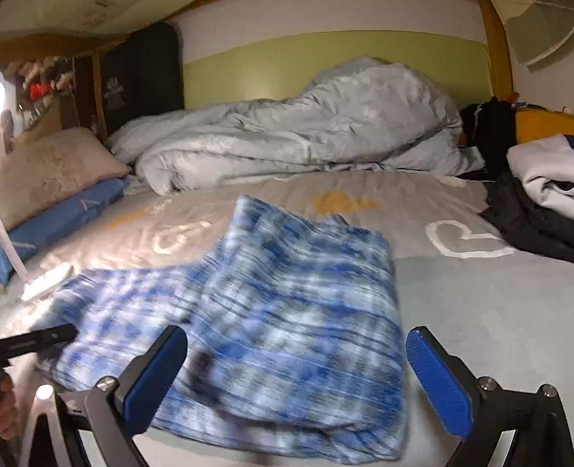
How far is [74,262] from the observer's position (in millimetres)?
419

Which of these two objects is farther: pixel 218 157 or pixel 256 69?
pixel 256 69

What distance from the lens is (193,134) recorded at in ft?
2.517

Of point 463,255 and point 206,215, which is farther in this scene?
point 206,215

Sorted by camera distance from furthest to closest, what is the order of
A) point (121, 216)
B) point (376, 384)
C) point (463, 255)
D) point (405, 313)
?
point (121, 216), point (463, 255), point (405, 313), point (376, 384)

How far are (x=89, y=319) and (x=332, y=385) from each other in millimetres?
285

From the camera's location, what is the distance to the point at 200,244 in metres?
0.428

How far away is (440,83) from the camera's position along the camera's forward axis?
0.830m

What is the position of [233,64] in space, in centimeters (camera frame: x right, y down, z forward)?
(-24.0, -75.1, 95.6)

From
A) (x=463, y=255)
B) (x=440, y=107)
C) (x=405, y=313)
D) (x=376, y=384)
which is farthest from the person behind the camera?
(x=440, y=107)

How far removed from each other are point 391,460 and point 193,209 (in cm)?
63.5

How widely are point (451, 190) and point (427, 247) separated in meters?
0.285

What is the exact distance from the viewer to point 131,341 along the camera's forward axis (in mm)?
194

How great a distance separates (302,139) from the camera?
0.680 metres

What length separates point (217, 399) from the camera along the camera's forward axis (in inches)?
4.24

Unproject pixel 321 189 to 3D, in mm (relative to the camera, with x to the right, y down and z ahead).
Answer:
(78, -100, 585)

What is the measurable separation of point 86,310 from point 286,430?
27.9 centimetres

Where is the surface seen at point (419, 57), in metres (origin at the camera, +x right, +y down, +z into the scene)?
(0.546, -0.762, 0.803)

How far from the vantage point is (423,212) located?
40.0 cm

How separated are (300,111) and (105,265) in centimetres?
66.2

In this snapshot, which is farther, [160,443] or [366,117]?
[366,117]

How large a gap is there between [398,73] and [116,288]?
2.608 ft

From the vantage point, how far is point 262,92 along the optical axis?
3.264 feet
